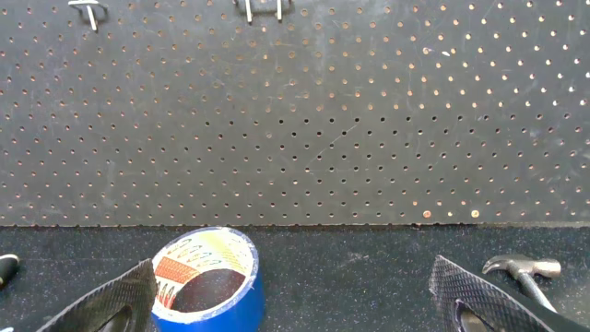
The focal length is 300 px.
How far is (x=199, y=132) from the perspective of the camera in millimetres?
313

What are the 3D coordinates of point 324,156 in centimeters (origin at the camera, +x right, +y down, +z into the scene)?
(3.1, -1.3, 31.1)

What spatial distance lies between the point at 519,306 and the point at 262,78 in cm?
26.6

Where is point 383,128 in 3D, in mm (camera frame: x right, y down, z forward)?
(89, -40, 297)

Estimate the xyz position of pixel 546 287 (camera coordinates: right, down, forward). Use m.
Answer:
(0.216, 0.101, 0.256)

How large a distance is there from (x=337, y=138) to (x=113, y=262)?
0.260 m

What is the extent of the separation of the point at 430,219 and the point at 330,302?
147 millimetres

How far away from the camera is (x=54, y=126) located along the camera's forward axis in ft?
1.056

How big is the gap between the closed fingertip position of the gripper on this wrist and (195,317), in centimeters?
12.9

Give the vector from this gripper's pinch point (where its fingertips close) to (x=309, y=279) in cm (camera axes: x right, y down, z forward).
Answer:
(1.4, 7.1, 17.7)

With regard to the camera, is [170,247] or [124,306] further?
[170,247]

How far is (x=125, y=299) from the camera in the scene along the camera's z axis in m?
0.080

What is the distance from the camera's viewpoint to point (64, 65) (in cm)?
30.3

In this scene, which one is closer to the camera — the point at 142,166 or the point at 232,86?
the point at 232,86

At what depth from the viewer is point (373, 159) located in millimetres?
308

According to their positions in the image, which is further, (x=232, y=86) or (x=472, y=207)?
(x=472, y=207)

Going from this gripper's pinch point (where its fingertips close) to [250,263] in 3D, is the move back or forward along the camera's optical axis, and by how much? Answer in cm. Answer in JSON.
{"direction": "forward", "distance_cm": 13.4}

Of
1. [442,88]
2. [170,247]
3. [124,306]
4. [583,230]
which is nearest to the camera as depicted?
[124,306]

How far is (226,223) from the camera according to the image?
34.1 centimetres

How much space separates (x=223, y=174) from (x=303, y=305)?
15.5 centimetres

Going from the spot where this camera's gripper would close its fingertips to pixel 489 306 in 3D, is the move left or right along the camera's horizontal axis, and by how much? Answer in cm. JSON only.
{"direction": "right", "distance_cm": 4.6}

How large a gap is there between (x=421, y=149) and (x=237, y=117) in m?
0.188

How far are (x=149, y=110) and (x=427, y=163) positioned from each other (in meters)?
0.289

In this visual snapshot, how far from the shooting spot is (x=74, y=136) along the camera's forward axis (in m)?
0.323

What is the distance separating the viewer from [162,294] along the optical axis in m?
0.241

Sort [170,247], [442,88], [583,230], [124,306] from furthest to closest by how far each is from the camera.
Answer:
[583,230] → [442,88] → [170,247] → [124,306]

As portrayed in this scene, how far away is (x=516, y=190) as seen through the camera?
30.9cm
